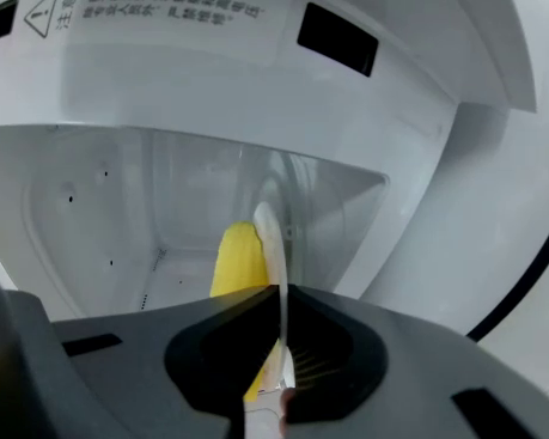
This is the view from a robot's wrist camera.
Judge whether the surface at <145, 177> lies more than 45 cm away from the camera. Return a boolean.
false

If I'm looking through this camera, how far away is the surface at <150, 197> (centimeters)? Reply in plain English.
29.0 cm or so.

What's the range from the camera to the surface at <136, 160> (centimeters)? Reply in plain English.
I'd say 23.7 cm.

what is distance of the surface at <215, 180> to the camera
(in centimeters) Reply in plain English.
The camera is 31.5 cm from the surface at <215, 180>.

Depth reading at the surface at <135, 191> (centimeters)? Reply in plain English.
Estimated at 25.6 cm.

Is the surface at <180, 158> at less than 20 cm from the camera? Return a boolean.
false

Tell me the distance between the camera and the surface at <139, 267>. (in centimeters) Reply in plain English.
Its depth is about 27.8 cm.

